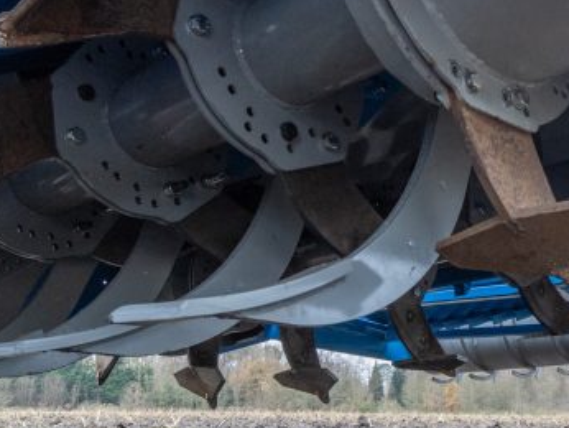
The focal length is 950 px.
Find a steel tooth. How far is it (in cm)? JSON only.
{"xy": [359, 269], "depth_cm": 124.6}
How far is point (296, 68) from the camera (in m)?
1.366
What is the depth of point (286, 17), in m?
1.358
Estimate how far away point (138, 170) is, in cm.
162.6
